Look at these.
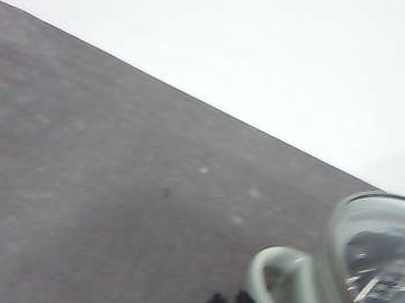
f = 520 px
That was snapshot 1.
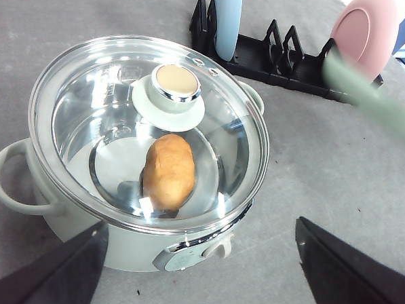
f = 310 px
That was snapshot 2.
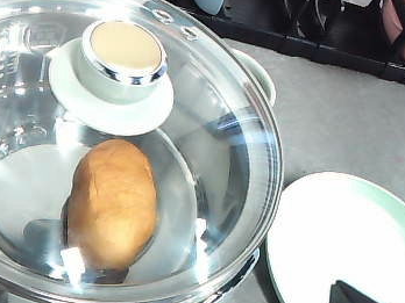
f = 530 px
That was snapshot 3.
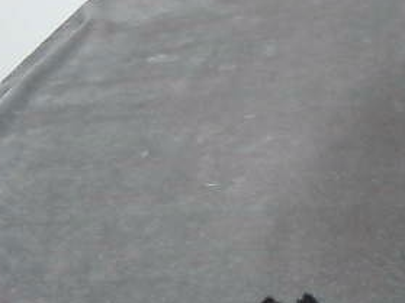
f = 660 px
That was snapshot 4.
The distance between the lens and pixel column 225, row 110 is 47.1cm.
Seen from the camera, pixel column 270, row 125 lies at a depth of 43.8cm.
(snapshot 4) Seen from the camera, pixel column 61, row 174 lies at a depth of 45.2cm.
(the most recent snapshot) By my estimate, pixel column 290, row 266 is 31.9cm from the camera.
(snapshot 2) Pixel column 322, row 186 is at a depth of 54.2cm.
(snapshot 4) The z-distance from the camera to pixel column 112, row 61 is 61.1cm.
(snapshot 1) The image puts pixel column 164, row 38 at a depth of 74.2cm.
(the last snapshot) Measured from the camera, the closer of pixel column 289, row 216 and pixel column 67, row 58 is pixel column 289, row 216.
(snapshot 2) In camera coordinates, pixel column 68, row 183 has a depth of 25.6cm.
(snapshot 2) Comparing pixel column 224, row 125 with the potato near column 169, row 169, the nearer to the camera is the potato near column 169, row 169.
